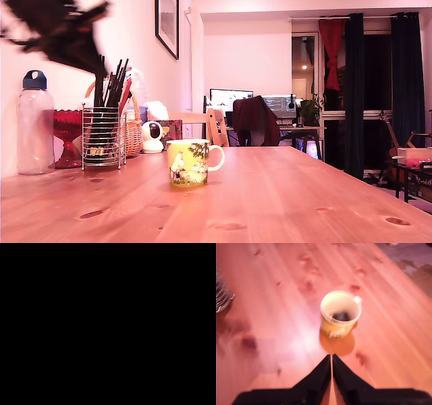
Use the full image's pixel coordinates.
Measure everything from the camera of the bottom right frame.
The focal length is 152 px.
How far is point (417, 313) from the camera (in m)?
0.424
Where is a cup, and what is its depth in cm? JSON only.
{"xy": [340, 314], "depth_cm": 33.9}
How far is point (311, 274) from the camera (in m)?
0.456
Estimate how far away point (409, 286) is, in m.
0.483
